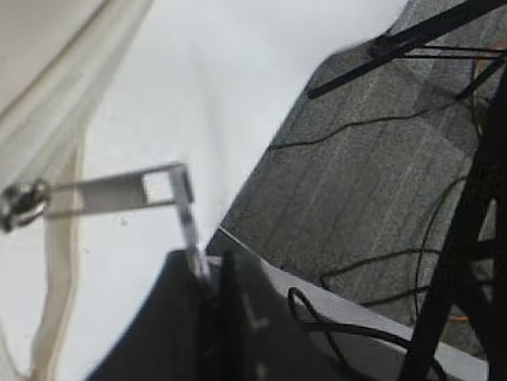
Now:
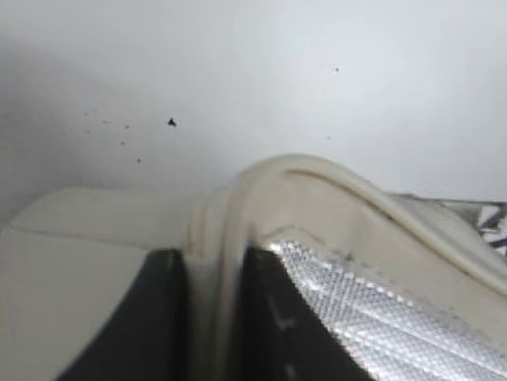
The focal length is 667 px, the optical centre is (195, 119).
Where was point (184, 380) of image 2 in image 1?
on the gripper
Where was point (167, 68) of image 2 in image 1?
out of view
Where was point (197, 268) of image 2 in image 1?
moved
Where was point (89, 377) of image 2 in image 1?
on the gripper
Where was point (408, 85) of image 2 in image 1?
out of view
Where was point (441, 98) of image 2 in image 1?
out of view
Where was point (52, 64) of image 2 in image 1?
out of view
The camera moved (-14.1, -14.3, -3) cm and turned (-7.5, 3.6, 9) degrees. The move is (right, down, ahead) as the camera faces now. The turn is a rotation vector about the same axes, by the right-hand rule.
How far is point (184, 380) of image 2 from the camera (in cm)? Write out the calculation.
In image 1: it moves with the camera, so can't triangulate
Depth ≈ 10.3 cm
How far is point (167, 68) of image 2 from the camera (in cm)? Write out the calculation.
In image 1: out of view, so can't triangulate
Depth ≈ 27.8 cm
